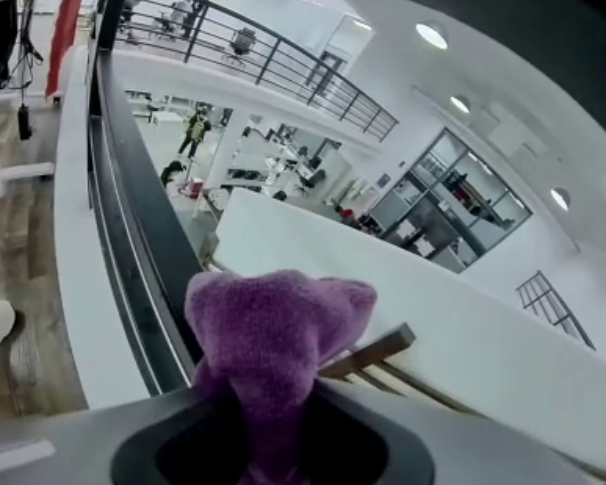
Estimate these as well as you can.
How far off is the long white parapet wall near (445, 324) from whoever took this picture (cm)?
128
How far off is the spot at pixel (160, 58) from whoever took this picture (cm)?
210
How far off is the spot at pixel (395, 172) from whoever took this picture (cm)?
681
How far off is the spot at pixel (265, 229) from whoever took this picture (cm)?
223
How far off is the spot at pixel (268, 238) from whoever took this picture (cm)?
222
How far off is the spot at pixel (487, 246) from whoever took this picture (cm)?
562
